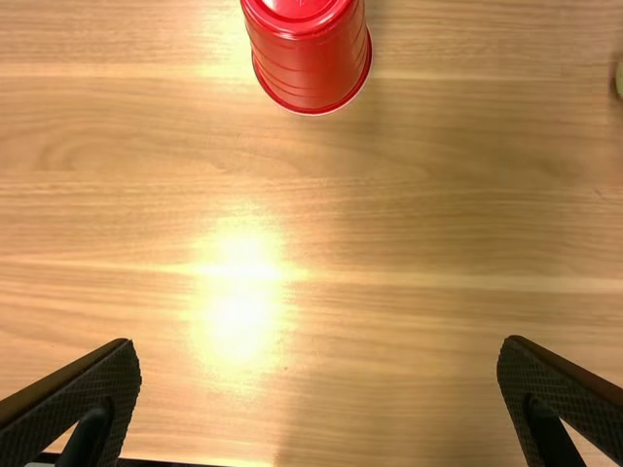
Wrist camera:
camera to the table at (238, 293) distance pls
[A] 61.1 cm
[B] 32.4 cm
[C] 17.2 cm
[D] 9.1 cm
[B] 32.4 cm
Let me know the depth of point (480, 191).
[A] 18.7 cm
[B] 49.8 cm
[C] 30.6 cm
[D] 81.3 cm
[C] 30.6 cm
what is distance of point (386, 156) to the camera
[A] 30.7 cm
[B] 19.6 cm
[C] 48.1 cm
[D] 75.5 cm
[A] 30.7 cm
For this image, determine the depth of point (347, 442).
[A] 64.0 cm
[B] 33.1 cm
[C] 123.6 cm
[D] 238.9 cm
[B] 33.1 cm
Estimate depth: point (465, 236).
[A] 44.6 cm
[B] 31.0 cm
[B] 31.0 cm
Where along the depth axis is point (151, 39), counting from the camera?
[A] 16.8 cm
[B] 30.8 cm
[B] 30.8 cm
